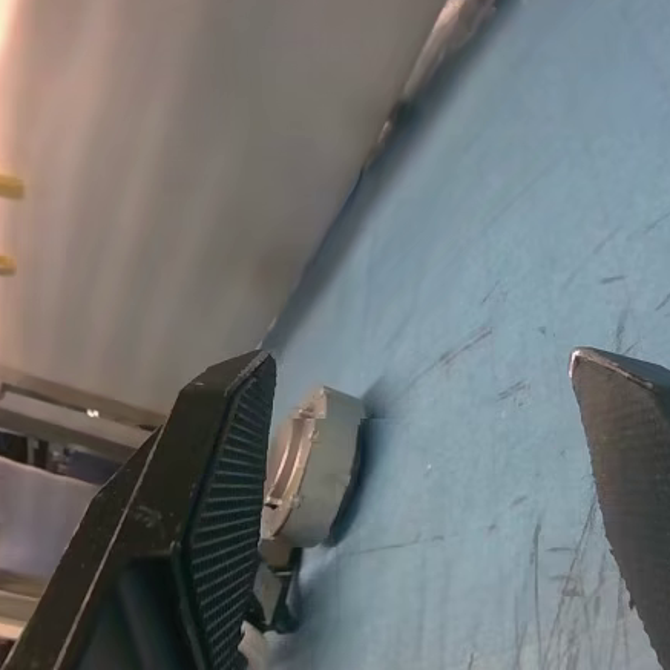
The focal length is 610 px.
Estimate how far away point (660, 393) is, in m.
0.08
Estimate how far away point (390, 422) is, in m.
0.34
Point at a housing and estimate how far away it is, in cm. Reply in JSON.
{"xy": [316, 462], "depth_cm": 34.7}
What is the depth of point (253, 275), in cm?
82.3
